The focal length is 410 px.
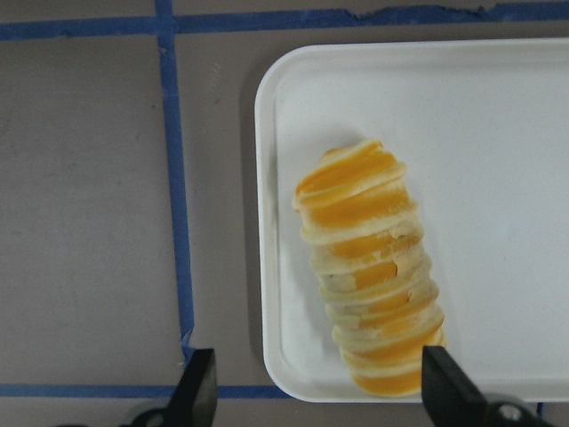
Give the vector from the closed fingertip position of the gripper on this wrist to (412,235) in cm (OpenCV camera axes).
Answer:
(5.6, -4.7, 6.1)

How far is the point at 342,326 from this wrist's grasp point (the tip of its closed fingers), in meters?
0.08

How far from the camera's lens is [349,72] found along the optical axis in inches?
9.37

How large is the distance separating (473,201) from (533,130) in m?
0.05

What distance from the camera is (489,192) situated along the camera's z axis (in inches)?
9.90

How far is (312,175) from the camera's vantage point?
0.725ft

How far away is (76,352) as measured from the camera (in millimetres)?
290

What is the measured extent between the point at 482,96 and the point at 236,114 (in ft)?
0.47

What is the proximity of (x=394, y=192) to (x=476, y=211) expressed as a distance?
0.229 feet

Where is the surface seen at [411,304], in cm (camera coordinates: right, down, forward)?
(6.8, 4.9, 22.5)

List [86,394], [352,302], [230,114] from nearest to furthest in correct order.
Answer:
1. [352,302]
2. [230,114]
3. [86,394]

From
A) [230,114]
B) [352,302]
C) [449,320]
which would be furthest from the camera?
[449,320]

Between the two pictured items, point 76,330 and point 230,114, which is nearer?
point 230,114

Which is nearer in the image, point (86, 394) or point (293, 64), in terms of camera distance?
point (293, 64)

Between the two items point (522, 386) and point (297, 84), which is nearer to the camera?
point (297, 84)

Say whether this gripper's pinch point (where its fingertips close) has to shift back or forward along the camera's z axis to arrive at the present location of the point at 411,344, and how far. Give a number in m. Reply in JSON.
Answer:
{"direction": "forward", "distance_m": 0.068}

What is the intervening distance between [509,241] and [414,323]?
87 mm

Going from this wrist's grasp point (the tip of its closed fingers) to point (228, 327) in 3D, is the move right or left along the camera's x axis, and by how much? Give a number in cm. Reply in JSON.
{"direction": "left", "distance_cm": 5.1}

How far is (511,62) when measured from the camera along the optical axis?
234 millimetres

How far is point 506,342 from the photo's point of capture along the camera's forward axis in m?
0.27

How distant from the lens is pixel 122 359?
0.29 metres

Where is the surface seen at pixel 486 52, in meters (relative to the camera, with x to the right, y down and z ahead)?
(0.113, -0.091, 0.231)

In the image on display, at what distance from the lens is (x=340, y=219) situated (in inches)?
8.52

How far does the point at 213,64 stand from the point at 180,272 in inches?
5.24

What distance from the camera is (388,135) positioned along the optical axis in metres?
0.25

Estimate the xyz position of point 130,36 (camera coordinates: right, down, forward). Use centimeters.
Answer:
(-9.0, -10.4, 24.0)

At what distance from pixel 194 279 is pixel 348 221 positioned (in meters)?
0.12
